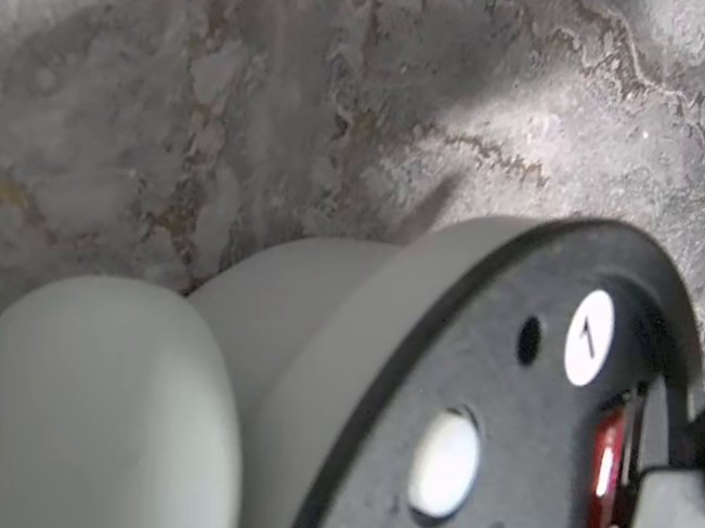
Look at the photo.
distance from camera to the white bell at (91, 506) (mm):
62
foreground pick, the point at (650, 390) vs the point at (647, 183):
point at (650, 390)
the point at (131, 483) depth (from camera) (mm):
63
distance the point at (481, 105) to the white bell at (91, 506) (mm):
124
